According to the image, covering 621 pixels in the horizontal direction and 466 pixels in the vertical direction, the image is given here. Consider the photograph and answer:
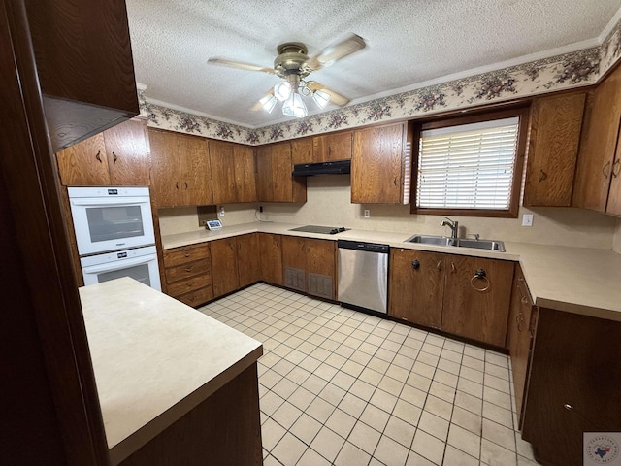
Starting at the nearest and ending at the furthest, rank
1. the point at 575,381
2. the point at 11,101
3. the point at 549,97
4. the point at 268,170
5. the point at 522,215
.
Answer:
the point at 11,101
the point at 575,381
the point at 549,97
the point at 522,215
the point at 268,170

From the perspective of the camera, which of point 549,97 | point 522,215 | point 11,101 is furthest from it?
point 522,215

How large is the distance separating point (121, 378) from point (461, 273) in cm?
244

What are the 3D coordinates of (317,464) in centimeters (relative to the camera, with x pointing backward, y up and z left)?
(-135, -125, -4)

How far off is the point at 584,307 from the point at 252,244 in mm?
3360

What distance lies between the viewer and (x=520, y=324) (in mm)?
1672

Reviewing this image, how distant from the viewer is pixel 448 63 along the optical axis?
212 centimetres

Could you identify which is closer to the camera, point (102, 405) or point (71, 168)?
point (102, 405)

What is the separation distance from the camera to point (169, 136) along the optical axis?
2.99 meters

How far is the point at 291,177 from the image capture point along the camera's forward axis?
3678 mm

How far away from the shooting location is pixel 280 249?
11.8ft

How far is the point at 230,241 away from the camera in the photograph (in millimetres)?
3445

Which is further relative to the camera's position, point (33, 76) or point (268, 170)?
point (268, 170)

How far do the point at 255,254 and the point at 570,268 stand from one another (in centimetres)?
334

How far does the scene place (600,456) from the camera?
1.22 meters

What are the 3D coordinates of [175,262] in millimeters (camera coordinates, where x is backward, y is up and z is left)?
(-2865, -339, 1549)

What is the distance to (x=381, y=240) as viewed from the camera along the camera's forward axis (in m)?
2.71

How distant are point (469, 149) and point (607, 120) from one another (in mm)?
1036

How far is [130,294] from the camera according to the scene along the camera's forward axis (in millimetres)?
1290

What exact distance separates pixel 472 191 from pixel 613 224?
1045 mm

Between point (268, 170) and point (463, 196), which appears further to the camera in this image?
point (268, 170)

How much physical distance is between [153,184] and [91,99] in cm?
242

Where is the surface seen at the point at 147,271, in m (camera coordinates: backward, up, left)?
(-2.58, -0.39, 1.67)
